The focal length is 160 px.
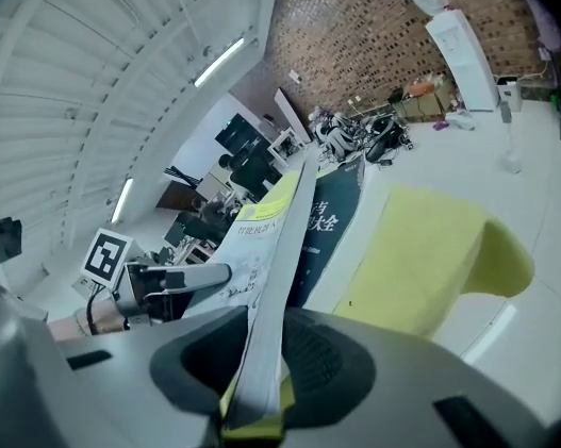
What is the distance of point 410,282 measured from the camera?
10.9cm

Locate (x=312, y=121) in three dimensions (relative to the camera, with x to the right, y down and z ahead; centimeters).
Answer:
(82.7, -253.0, 365.2)

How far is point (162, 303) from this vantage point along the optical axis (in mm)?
153

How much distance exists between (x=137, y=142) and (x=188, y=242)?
2.276 m

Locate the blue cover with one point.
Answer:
(323, 231)

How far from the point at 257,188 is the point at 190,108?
2.736m

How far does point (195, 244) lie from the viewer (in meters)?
2.496

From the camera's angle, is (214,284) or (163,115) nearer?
(214,284)

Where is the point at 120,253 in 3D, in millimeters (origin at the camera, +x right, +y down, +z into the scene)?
(-187, 34, 136)

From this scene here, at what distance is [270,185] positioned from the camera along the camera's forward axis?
2027 mm

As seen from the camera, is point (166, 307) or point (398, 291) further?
point (166, 307)

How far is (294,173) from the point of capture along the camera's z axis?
0.565m

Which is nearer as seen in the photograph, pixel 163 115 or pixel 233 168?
pixel 233 168

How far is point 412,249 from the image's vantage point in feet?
0.408

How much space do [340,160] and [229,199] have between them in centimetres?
172.9

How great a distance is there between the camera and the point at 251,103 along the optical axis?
4.816 m

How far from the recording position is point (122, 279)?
0.129 m

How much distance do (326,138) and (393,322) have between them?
7.677ft
